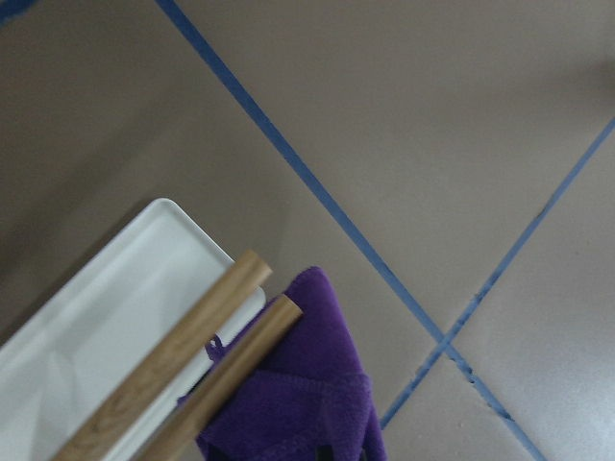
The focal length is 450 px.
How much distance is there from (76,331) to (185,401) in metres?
0.151

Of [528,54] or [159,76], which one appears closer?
[159,76]

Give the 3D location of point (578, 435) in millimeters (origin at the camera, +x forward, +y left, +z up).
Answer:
(529, -322, -241)

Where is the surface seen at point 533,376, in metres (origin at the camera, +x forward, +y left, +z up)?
(0.484, -0.245, -0.155)

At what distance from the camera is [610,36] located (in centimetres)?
47.8

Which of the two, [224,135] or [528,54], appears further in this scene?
[528,54]

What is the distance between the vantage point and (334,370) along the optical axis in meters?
0.173

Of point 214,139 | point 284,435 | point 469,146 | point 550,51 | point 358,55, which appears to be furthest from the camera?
point 550,51

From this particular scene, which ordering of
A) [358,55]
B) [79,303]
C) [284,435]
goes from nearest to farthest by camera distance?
[284,435] < [79,303] < [358,55]

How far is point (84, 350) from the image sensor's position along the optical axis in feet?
0.956

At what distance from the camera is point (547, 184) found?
1.515ft

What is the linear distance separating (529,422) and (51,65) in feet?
1.806

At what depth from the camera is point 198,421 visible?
0.565 feet

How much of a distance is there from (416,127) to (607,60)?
267 mm

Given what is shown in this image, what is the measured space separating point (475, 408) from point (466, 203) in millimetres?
209

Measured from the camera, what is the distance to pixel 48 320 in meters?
0.281

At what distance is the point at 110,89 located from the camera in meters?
0.284

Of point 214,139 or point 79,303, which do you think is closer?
point 79,303

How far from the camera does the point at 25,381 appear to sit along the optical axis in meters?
0.279

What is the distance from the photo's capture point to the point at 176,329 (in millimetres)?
186

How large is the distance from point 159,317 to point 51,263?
0.249ft

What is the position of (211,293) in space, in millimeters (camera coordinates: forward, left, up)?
(190, 41, -26)

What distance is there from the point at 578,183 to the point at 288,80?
13.67 inches
